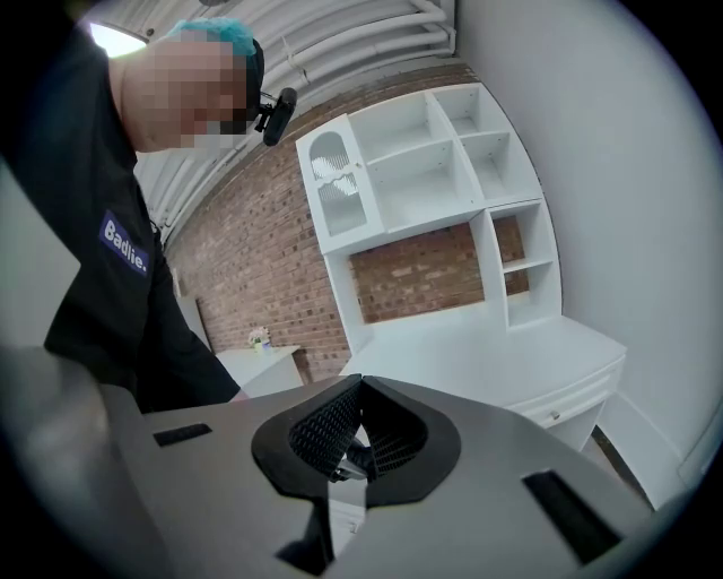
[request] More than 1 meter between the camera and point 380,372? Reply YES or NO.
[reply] NO
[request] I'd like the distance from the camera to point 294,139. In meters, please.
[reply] 1.050
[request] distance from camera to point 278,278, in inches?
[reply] 49.1
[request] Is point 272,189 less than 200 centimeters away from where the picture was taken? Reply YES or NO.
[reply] YES
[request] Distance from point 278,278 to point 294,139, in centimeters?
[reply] 112.7
